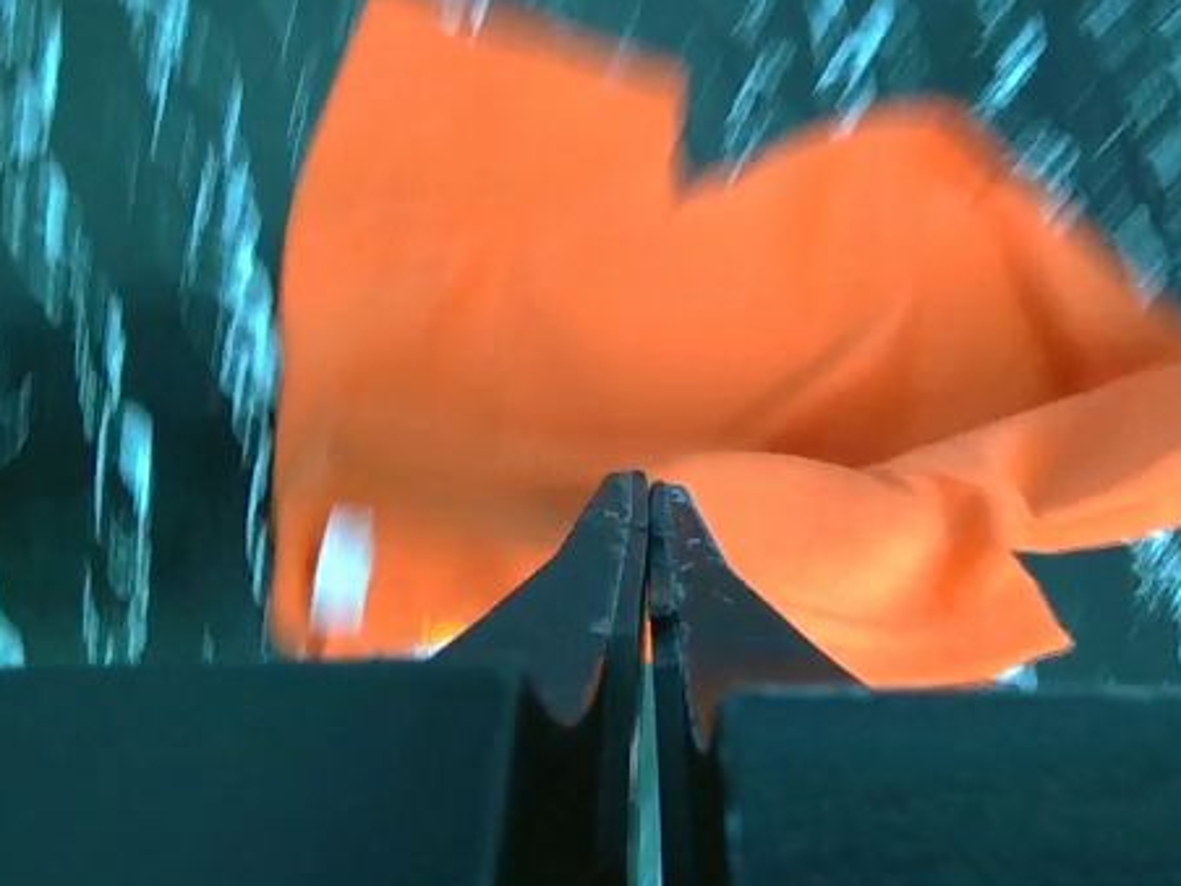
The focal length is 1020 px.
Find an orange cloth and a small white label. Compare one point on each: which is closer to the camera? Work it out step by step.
Orange cloth: pixel (902, 382), depth ~ 52.2 cm
Small white label: pixel (351, 534), depth ~ 40.2 cm
Comparison: 40.2 < 52.2
Answer: small white label
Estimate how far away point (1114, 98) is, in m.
0.641
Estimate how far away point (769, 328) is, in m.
0.502
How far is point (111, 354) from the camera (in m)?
0.389
